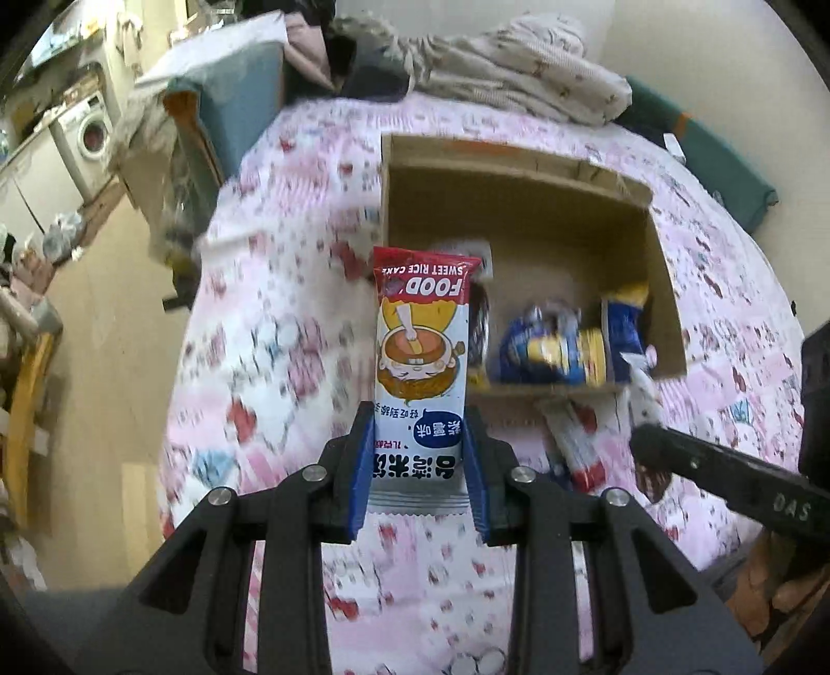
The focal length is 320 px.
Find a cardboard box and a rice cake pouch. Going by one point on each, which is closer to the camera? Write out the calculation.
Cardboard box: at (569, 228), depth ≈ 31.5 cm
Rice cake pouch: at (422, 289), depth ≈ 11.7 cm
Comparison: 11.7 < 31.5
Closer to the camera: rice cake pouch
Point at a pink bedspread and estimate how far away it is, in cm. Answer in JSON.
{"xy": [275, 368], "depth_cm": 28.3}
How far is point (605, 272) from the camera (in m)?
0.34
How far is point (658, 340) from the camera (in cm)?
25.9
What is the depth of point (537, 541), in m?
0.05
